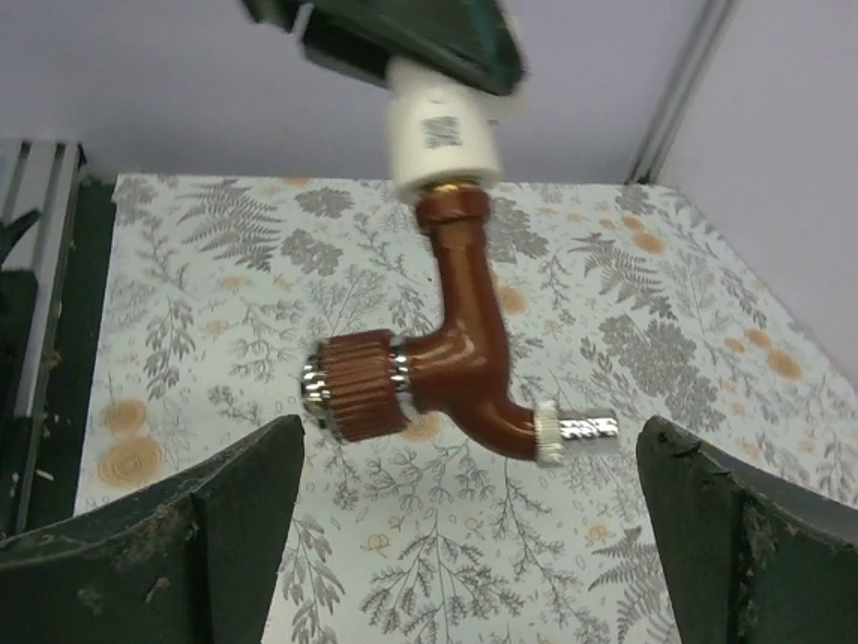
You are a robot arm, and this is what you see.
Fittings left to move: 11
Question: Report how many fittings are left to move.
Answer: There are 11 fittings left to move.

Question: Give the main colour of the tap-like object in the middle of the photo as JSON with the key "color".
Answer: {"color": "brown"}

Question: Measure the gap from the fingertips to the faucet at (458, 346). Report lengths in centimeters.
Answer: 5.3

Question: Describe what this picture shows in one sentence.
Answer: A brown tap-like fitting with metal ends hangs from a white piece held by a dark gripper, above a surface printed with grey leaves and orange flowers, with two dark gripper fingers at the bottom edges.

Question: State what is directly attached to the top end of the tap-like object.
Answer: A white cylindrical piece with a small square code on it is attached to its top end.

